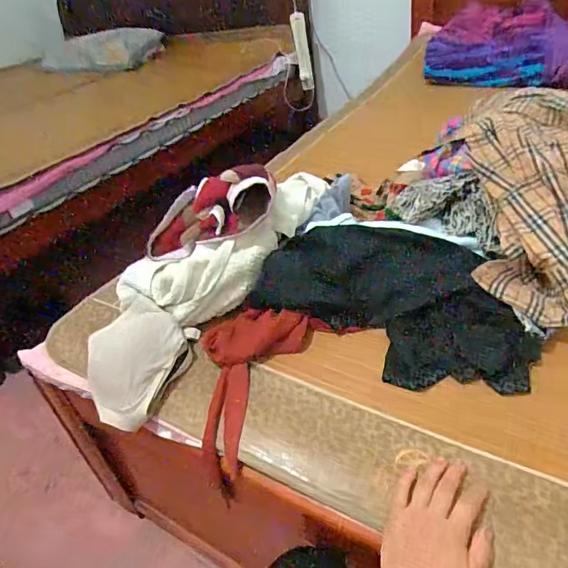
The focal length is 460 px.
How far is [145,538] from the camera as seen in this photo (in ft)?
3.193

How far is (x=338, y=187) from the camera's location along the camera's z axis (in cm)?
93.0

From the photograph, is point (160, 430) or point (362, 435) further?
point (160, 430)

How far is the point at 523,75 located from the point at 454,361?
1.362 metres

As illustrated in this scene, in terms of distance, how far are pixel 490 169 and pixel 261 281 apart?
402 mm

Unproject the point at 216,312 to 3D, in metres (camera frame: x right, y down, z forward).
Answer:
(-0.107, 0.045, 0.732)

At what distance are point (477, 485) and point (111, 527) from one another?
32.42 inches

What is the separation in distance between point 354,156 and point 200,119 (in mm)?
894

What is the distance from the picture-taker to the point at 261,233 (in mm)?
753

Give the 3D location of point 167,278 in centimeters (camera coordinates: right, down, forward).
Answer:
(-18.0, -0.9, 71.4)

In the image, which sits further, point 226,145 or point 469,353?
point 226,145

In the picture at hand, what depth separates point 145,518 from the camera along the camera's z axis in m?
0.998

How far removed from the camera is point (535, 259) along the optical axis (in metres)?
0.636

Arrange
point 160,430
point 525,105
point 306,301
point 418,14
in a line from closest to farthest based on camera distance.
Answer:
point 160,430, point 306,301, point 525,105, point 418,14

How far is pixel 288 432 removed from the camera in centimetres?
59.5

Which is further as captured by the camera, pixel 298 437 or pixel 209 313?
pixel 209 313

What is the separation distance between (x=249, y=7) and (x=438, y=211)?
201.5cm

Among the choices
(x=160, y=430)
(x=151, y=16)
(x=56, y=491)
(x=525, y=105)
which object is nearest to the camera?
(x=160, y=430)

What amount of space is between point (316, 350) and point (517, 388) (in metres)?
0.272

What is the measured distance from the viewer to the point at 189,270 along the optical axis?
0.702 metres

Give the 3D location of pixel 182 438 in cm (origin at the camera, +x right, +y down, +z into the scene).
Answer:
(-14.0, 21.4, 63.7)

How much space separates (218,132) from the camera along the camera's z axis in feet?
6.698

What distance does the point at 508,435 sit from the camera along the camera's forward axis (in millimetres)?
556
